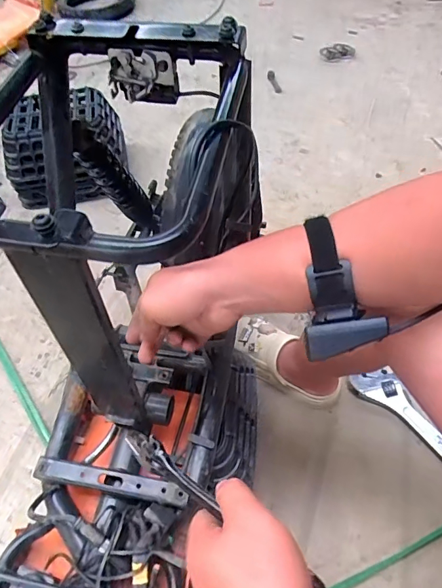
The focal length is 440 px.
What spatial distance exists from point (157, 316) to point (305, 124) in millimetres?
1196

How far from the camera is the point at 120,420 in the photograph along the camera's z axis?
518 mm

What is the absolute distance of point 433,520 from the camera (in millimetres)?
734

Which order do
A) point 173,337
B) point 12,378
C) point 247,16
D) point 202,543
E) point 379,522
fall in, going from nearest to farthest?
1. point 202,543
2. point 173,337
3. point 379,522
4. point 12,378
5. point 247,16

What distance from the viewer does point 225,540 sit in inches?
10.95

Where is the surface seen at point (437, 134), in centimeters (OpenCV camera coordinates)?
(69.3, -51.1, 139.3)

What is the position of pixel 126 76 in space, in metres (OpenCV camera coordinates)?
(-0.095, -0.219, 0.437)

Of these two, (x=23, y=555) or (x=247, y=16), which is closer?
(x=23, y=555)

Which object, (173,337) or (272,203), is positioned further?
(272,203)

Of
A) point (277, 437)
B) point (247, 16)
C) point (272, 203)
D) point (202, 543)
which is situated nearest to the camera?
point (202, 543)

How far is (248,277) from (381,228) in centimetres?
11.2

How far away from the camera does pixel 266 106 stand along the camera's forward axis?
147.4 centimetres

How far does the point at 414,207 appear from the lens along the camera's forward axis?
32.7 cm

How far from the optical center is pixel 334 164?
51.41 inches

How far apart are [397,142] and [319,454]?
103.2cm

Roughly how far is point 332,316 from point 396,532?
557mm

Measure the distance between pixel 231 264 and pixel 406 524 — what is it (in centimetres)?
62.7

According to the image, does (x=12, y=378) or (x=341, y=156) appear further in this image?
(x=341, y=156)

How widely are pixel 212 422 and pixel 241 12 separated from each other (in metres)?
2.055

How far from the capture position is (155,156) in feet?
4.622

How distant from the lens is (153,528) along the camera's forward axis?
0.478 m

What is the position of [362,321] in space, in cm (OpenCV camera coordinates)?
(11.7, 2.3, 36.2)

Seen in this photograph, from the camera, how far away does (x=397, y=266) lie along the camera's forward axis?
0.339 metres
